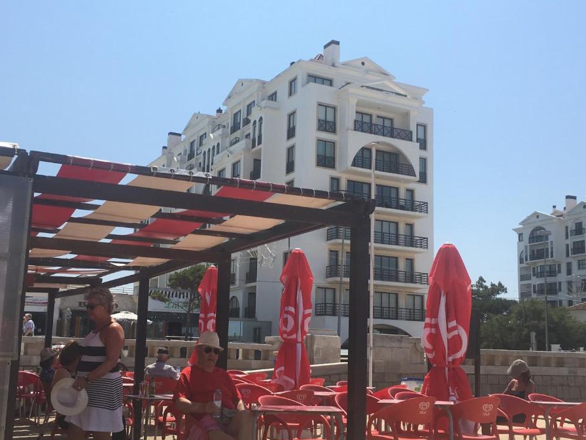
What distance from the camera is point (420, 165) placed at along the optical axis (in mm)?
52589

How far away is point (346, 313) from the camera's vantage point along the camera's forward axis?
4872 cm

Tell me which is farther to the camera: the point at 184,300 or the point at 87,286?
the point at 184,300

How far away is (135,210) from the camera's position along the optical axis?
6.91 m

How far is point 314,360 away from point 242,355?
9.65 ft

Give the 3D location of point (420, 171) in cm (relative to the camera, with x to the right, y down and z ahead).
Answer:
(954, -358, 5252)

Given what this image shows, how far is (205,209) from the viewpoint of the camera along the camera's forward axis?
583 centimetres

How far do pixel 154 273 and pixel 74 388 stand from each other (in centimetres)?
538

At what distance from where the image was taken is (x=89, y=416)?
551 cm

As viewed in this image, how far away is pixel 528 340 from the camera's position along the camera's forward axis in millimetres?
58540

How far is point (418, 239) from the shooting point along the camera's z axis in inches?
2002

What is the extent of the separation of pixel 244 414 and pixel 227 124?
5340cm

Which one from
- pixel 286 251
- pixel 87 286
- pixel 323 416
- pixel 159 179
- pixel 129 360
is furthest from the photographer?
pixel 286 251

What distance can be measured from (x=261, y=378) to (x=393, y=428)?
24.3ft

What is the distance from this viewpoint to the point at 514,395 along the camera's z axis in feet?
32.8

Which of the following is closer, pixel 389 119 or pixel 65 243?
pixel 65 243

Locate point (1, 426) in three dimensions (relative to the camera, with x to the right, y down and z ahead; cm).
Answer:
(-200, 142, 474)

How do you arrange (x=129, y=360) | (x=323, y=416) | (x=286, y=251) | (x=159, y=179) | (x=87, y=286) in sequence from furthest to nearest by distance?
(x=286, y=251) → (x=129, y=360) → (x=87, y=286) → (x=323, y=416) → (x=159, y=179)

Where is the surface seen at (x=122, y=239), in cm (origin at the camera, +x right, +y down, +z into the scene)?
(-209, 24, 855)

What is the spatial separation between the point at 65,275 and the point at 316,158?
3632 centimetres

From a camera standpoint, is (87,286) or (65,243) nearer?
(65,243)

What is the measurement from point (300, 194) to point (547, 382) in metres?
14.6

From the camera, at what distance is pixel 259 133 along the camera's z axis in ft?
170
